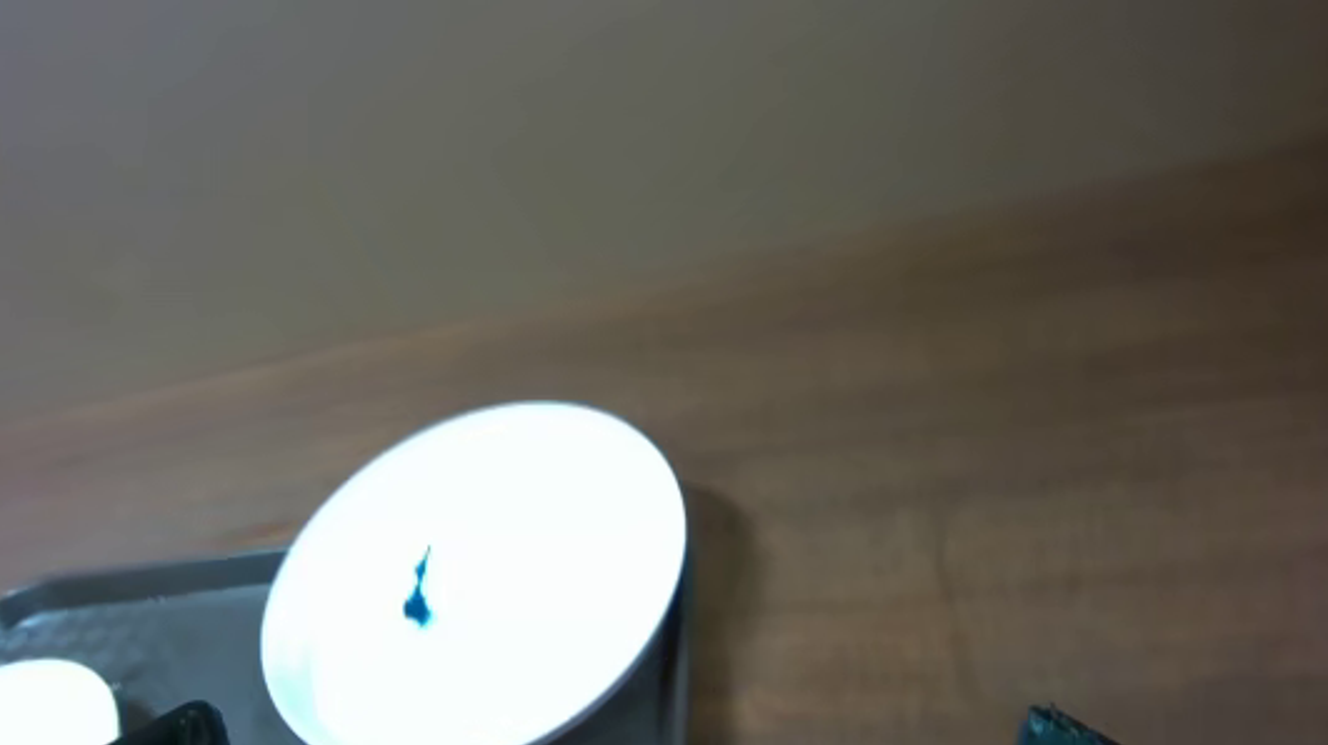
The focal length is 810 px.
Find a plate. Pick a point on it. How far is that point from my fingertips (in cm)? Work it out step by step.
Where the fingertips would meet: at (618, 744), depth: about 9.5 cm
Plate: at (473, 586), depth: about 35.2 cm
Forward = object depth - fingertip depth = 35.2 - 9.5 = 25.7 cm
Right of the fingertips: about -6.3 cm
Down from the fingertips: about 2.6 cm
Straight-line distance = sqrt(forward^2 + right^2 + down^2) = sqrt(25.7^2 + (-6.3)^2 + 2.6^2) = 26.6 cm
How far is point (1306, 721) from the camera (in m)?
0.234
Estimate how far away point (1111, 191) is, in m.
0.527
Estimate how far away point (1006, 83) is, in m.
0.507
